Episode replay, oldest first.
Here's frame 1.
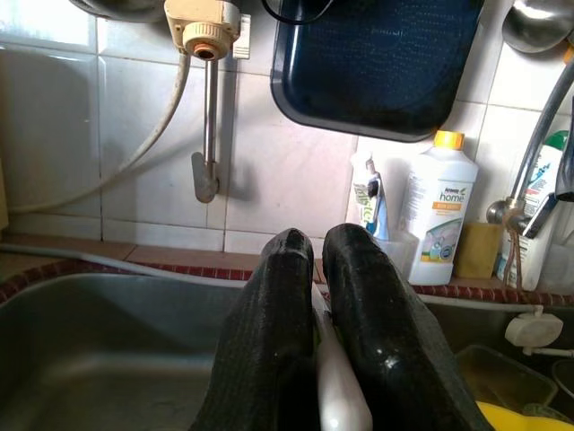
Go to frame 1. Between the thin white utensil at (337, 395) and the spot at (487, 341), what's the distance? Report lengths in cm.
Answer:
The thin white utensil at (337, 395) and the spot at (487, 341) are 61.5cm apart.
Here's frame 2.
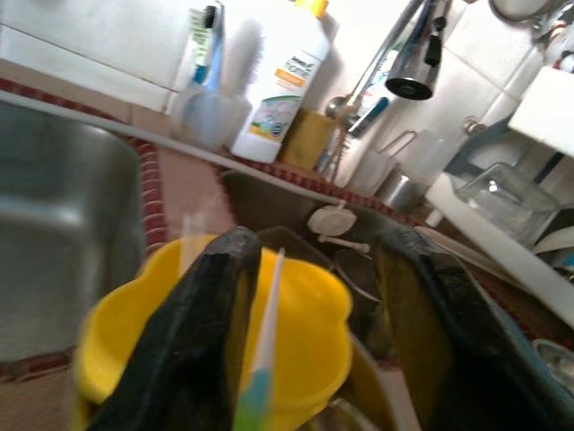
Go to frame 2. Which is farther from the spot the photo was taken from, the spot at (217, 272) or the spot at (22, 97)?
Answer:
As for the spot at (217, 272) and the spot at (22, 97), the farther away is the spot at (22, 97).
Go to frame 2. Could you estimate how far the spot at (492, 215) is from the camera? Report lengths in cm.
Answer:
Seen from the camera, the spot at (492, 215) lies at a depth of 59.6cm.
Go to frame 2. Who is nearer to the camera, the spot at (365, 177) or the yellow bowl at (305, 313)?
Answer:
Of the spot at (365, 177) and the yellow bowl at (305, 313), the one in front from the camera's view is the yellow bowl at (305, 313).
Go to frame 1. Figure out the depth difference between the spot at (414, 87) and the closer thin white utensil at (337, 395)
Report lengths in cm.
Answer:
The camera's distance to the spot at (414, 87) is greater than its distance to the thin white utensil at (337, 395) by 44.6cm.
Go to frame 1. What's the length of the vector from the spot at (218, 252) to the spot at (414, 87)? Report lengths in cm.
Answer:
A straight line from the spot at (218, 252) to the spot at (414, 87) would be 38.5cm long.
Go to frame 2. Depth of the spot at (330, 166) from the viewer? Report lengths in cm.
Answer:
Measured from the camera, the spot at (330, 166) is 61.5cm away.
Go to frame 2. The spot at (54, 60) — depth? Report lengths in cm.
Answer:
Looking through the camera, the spot at (54, 60) is about 44.4cm away.
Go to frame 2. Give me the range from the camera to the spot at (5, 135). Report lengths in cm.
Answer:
The spot at (5, 135) appears at a camera distance of 38.7cm.
